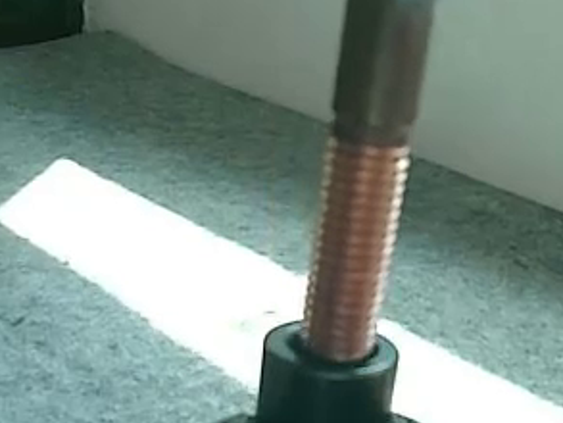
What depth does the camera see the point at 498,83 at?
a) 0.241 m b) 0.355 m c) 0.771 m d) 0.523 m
d
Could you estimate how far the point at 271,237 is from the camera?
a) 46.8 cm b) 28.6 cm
a
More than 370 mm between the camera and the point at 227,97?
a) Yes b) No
a
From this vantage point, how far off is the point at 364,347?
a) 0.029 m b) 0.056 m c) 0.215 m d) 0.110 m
d
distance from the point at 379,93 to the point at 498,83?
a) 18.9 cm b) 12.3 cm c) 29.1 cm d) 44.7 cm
d
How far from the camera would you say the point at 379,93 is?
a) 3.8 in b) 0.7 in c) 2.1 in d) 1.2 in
a
